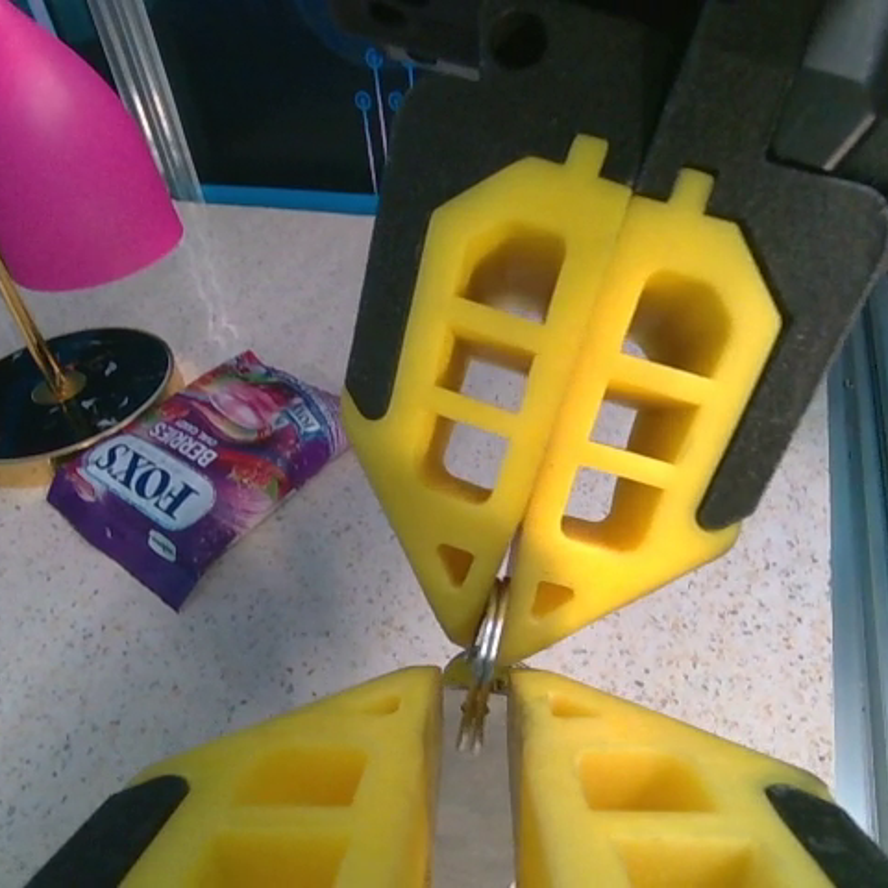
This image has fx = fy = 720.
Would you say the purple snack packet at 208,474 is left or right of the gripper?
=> Left.
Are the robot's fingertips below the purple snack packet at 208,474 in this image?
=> Yes.
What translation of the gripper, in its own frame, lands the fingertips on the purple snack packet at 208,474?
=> 148 millimeters to the left, 123 millimeters down and 275 millimeters forward.
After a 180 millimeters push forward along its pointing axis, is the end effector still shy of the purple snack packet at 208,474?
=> Yes.
